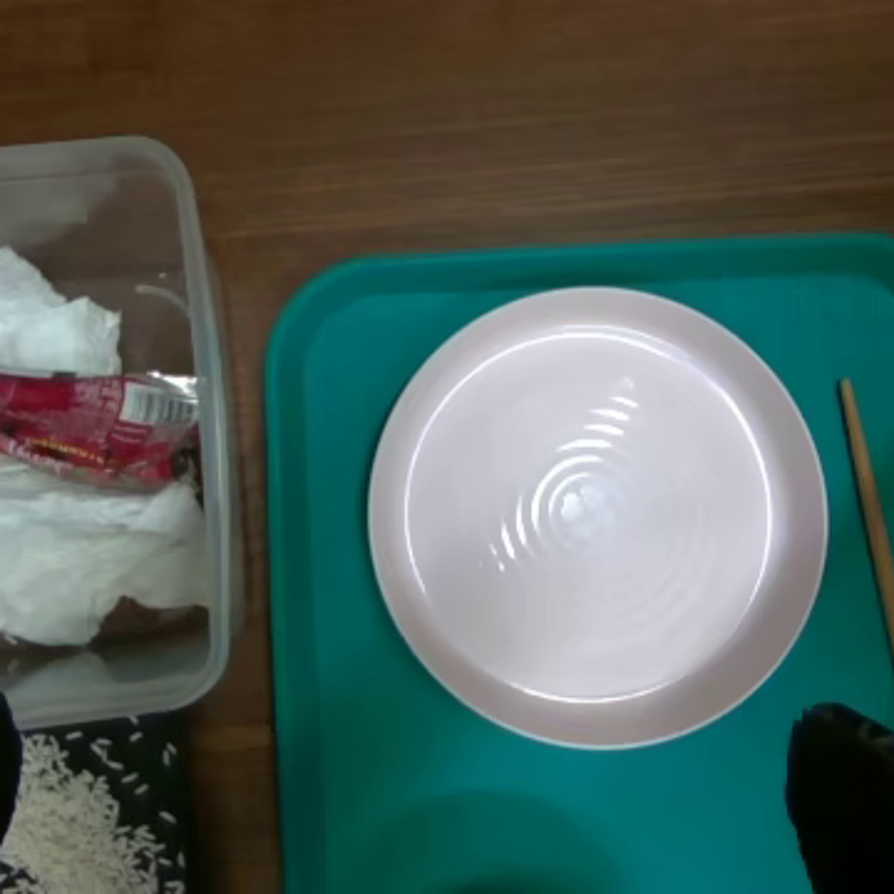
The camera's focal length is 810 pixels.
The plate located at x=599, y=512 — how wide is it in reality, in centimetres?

19.3 centimetres

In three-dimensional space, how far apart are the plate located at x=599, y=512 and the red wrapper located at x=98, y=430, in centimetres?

21.0 centimetres

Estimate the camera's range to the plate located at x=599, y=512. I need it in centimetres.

34.7 centimetres

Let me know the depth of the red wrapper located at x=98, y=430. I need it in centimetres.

31.9 centimetres

